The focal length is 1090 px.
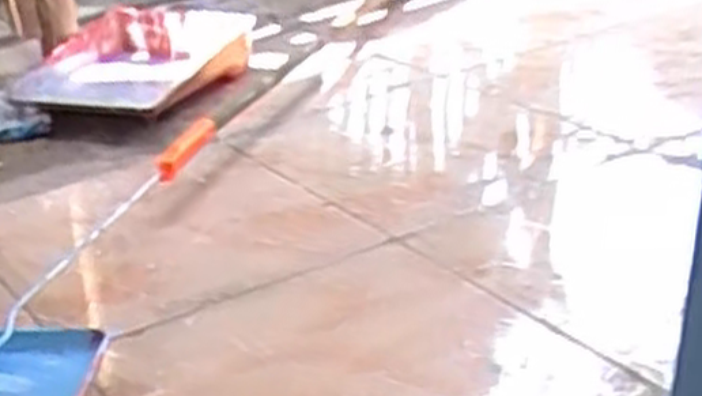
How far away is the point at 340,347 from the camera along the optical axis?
1.051 metres

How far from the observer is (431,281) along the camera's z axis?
1150mm

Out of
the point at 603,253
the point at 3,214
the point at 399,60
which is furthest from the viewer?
the point at 399,60

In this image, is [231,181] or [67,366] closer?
[67,366]

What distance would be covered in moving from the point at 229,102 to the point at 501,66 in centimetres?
51.3

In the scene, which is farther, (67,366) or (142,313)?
(142,313)

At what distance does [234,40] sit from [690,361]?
1547mm

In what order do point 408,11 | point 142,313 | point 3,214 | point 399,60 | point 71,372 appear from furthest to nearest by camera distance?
1. point 408,11
2. point 399,60
3. point 3,214
4. point 142,313
5. point 71,372

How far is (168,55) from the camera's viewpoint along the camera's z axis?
6.562 feet

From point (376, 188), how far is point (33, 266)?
1.470ft

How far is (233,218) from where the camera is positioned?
1334mm

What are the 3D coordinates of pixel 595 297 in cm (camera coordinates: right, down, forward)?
(33.8, 14.0, 155.2)

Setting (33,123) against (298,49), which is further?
(298,49)

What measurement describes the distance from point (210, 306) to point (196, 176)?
365 millimetres

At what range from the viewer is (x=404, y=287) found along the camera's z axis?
114.0cm

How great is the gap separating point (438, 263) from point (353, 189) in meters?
0.243

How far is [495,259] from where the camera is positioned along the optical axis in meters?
1.186

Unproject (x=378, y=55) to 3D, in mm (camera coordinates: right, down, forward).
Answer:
(45, -241, 1886)

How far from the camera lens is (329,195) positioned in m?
1.389

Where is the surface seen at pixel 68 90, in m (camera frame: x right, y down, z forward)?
(-0.426, -0.163, 1.623)

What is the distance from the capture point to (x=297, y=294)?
114.7cm

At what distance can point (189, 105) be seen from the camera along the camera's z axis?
5.328ft

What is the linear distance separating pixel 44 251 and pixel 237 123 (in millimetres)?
491
